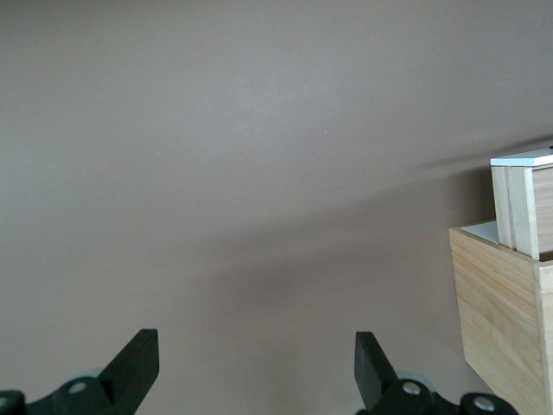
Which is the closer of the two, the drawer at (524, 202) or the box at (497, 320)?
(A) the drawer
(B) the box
(A) the drawer
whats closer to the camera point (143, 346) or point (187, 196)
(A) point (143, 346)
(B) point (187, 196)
(A) point (143, 346)
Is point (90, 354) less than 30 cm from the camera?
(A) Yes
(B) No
(B) No
